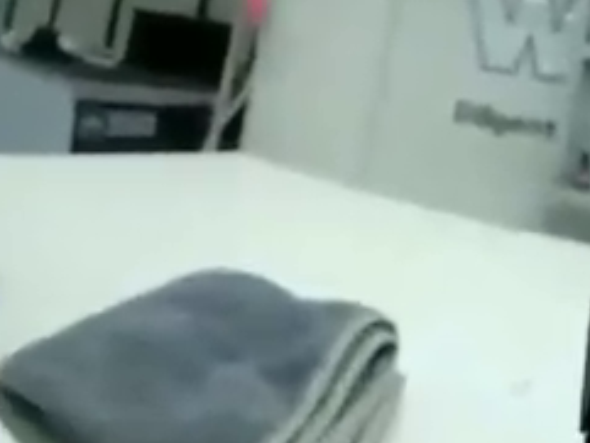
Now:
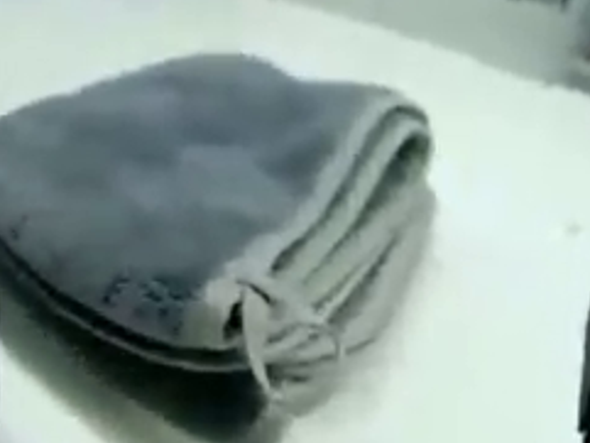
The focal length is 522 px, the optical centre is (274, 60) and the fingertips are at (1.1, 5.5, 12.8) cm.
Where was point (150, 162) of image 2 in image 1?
[179, 382]
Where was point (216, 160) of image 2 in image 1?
[229, 374]
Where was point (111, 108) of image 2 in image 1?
[138, 327]
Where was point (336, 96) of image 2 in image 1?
[325, 312]
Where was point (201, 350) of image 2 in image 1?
out of view
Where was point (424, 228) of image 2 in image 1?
[392, 409]
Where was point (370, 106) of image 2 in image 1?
[352, 322]
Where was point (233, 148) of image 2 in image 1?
[242, 363]
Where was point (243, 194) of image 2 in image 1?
[250, 404]
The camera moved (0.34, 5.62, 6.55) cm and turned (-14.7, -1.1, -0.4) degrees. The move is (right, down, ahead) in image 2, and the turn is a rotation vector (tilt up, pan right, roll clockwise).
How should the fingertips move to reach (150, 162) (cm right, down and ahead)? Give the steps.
Same point in image 1: (179, 382)
Lens distortion: too large to triangulate
Depth ≈ 18.0 cm
Right of the camera ≈ -4.4 cm
Down from the camera ≈ 3.7 cm
From the fingertips = (right, down, depth) - fingertips = (-4.4, 3.7, 18.0) - (1.1, 5.5, 12.8) = (-5.5, -1.8, 5.2) cm
Between the fingers? no
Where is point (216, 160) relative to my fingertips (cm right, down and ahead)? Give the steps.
Same point in image 1: (229, 374)
Lens distortion: too large to triangulate
Depth ≈ 19.5 cm
Right of the camera = (x - centre x) * depth / focal length = (216 - 274) * 19.5 / 522 = -2.2 cm
Down from the camera = (y - centre y) * depth / focal length = (160 - 60) * 19.5 / 522 = 3.7 cm
From the fingertips = (right, down, depth) - fingertips = (-2.2, 3.7, 19.5) - (1.1, 5.5, 12.8) = (-3.3, -1.8, 6.7) cm
Between the fingers? no
